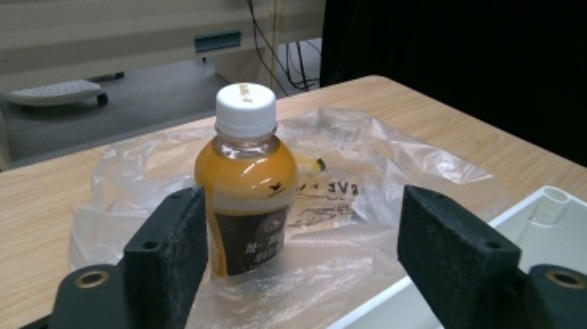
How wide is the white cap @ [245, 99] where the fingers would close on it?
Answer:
The white cap @ [245, 99] has a width of 0.028 m.
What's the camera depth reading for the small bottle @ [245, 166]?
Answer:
In this image, the depth of the small bottle @ [245, 166] is roughly 0.176 m.
